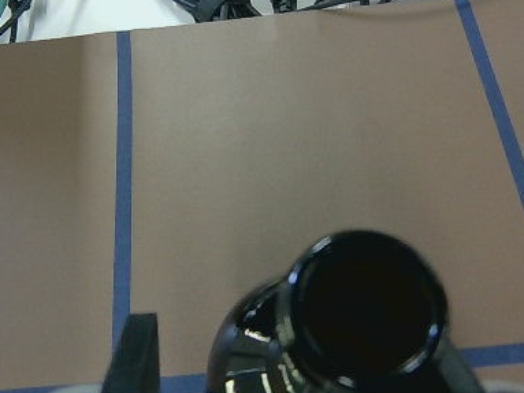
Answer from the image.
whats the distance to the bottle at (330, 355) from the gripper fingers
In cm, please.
5 centimeters

